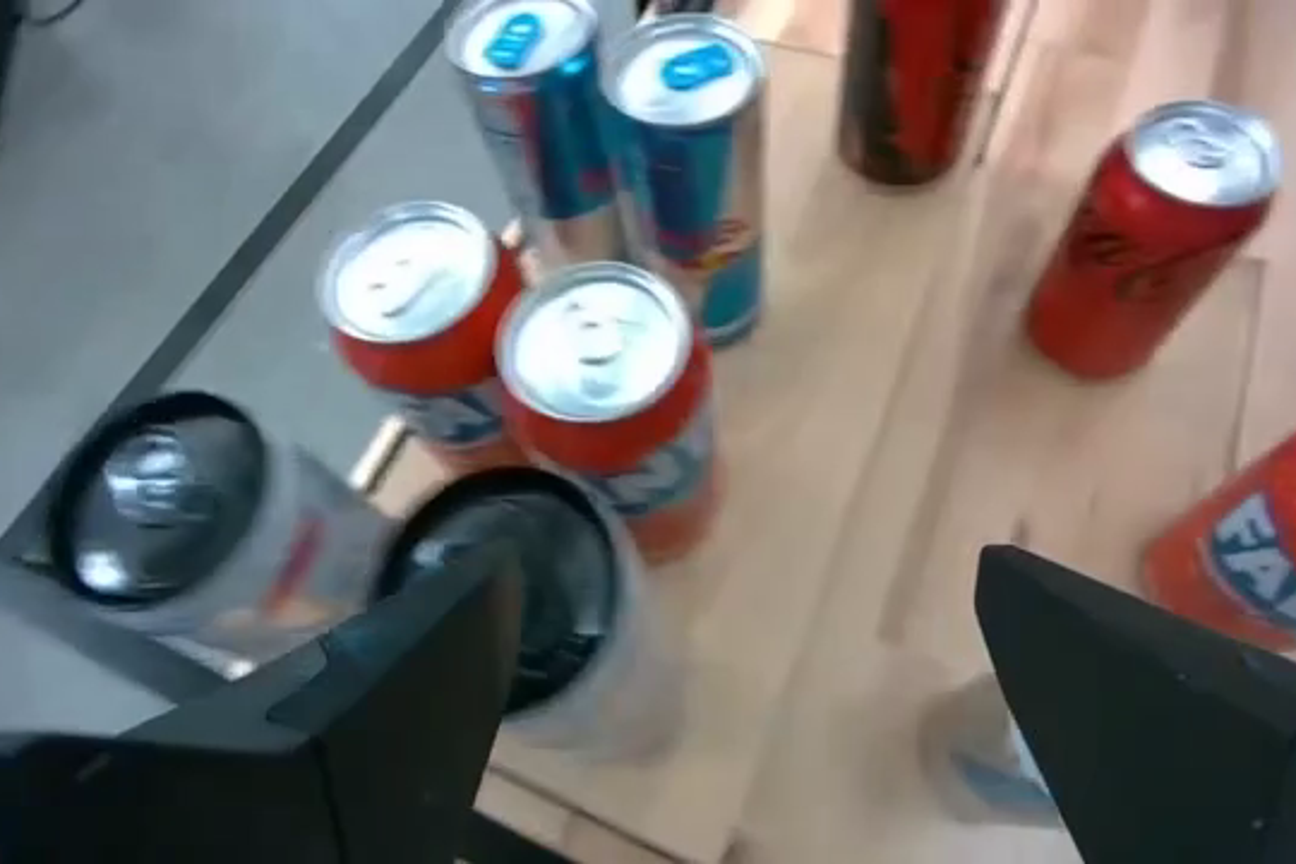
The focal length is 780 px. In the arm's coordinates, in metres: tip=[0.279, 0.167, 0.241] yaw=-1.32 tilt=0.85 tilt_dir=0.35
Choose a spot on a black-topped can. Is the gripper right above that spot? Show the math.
Black-topped can: pixel (219, 541)
Going straight down, the gripper lands at: (771, 747)
Offset right in the picture ≈ -0.118 m
Offset up in the picture ≈ 0.025 m
Picture right, in the arm's axes = (cos(yaw), sin(yaw)) = (cos(-1.32), sin(-1.32)) = (0.248, -0.969)
Picture up, in the arm's axes = (-sin(yaw), cos(yaw)) = (0.969, 0.248)
Move = offset right × picture right + offset up × picture up = -0.118 × (0.248, -0.969) + 0.025 × (0.969, 0.248) = (-0.005, 0.121) m
Goal = tip + move = (0.279, 0.167) + (-0.005, 0.121) = (0.274, 0.288) m
Length of the move = √((-0.005)² + 0.121²) = 0.121 m
Lined up (within 0.02 m)? 0.121 ≥ 0.02, so no
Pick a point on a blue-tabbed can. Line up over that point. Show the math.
Blue-tabbed can: pixel (682, 80)
Going straight down, the gripper lands at: (771, 747)
Offset right in the picture ≈ -0.016 m
Offset up in the picture ≈ 0.184 m
Picture right, in the arm's axes = (cos(yaw), sin(yaw)) = (cos(-1.32), sin(-1.32)) = (0.248, -0.969)
Picture up, in the arm's axes = (-sin(yaw), cos(yaw)) = (0.969, 0.248)
Move = offset right × picture right + offset up × picture up = -0.016 × (0.248, -0.969) + 0.184 × (0.969, 0.248) = (0.174, 0.061) m
Goal = tip + move = (0.279, 0.167) + (0.174, 0.061) = (0.453, 0.228) m
Length of the move = √(0.174² + 0.061²) = 0.184 m
Lined up to begin with (within 0.02 m)? 0.184 ≥ 0.02, so no
